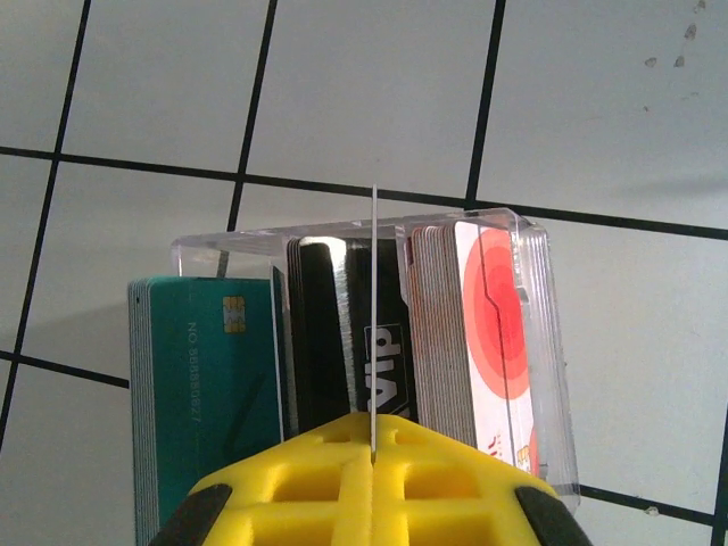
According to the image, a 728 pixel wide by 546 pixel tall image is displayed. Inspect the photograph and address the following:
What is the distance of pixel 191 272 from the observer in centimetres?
19.9

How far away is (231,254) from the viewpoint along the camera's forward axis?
0.20 meters

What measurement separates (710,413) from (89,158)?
28.1cm

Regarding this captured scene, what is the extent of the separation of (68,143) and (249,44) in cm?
10.2

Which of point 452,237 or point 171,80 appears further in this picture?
point 171,80

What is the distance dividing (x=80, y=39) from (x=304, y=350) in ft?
0.69

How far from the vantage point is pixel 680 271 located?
162 millimetres

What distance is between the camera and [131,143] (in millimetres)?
212

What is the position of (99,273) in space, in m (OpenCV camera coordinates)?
(-0.123, -0.001, 0.209)

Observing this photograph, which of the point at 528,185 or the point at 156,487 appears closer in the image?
the point at 156,487

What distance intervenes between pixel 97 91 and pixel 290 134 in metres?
0.10

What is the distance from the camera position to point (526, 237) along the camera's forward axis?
17.2 cm

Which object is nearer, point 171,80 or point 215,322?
point 215,322

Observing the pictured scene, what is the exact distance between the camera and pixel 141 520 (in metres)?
0.11

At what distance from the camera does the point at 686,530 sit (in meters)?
0.15

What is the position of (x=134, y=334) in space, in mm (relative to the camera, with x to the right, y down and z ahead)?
(-59, 15, 115)

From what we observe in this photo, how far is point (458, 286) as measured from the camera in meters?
0.12
